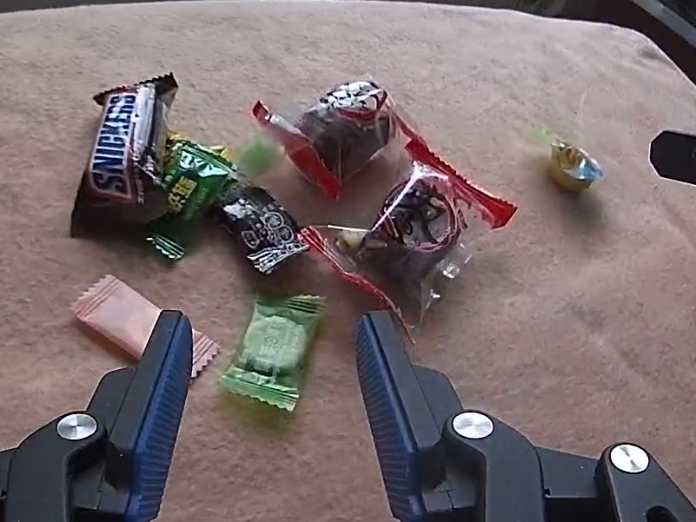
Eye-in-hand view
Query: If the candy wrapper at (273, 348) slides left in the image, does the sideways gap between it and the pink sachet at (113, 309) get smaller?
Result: yes
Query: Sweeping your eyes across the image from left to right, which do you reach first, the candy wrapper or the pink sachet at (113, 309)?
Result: the pink sachet
